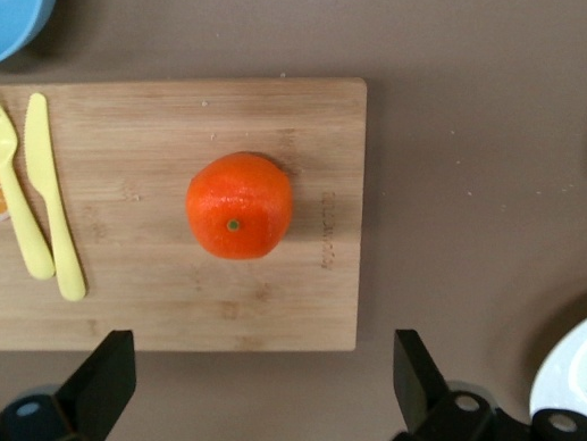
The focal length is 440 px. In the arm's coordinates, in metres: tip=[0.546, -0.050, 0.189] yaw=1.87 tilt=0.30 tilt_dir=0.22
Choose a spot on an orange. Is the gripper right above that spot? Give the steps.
Orange: pixel (240, 196)
Spot straight below the gripper: (282, 186)
Offset right in the image ≈ -0.027 m
Offset up in the image ≈ 0.002 m
Image right, in the arm's axes = (cos(yaw), sin(yaw)) = (cos(1.87), sin(1.87)) = (-0.295, 0.956)
Image up, in the arm's axes = (-sin(yaw), cos(yaw)) = (-0.956, -0.295)
Move = offset right × image right + offset up × image up = -0.027 × (-0.295, 0.956) + 0.002 × (-0.956, -0.295) = (0.006, -0.026) m
Goal = tip + move = (0.546, -0.050) + (0.006, -0.026) = (0.552, -0.076) m
Length of the move = √(0.006² + (-0.026)²) = 0.027 m
Lined up (within 0.02 m)? 0.027 ≥ 0.02, so no
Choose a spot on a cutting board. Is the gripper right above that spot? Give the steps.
Cutting board: pixel (132, 142)
Spot straight below the gripper: (282, 186)
Offset right in the image ≈ -0.112 m
Offset up in the image ≈ 0.021 m
Image right, in the arm's axes = (cos(yaw), sin(yaw)) = (cos(1.87), sin(1.87)) = (-0.295, 0.956)
Image up, in the arm's axes = (-sin(yaw), cos(yaw)) = (-0.956, -0.295)
Move = offset right × image right + offset up × image up = -0.112 × (-0.295, 0.956) + 0.021 × (-0.956, -0.295) = (0.013, -0.113) m
Goal = tip + move = (0.546, -0.050) + (0.013, -0.113) = (0.559, -0.163) m
Length of the move = √(0.013² + (-0.113)²) = 0.114 m
Lined up (within 0.02 m)? 0.114 ≥ 0.02, so no
